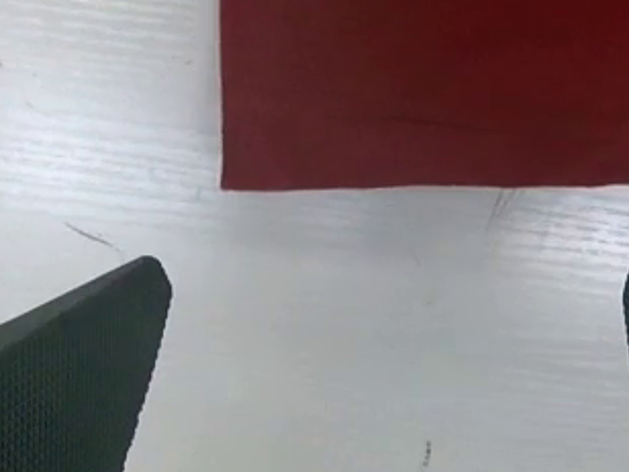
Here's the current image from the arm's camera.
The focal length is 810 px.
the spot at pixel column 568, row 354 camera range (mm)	284
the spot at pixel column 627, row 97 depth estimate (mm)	234
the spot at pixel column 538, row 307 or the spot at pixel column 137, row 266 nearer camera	spot at pixel column 137, row 266
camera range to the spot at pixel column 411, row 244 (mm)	262
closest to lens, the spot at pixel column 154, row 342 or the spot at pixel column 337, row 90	spot at pixel column 154, row 342
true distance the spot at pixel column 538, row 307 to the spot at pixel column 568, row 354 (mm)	25
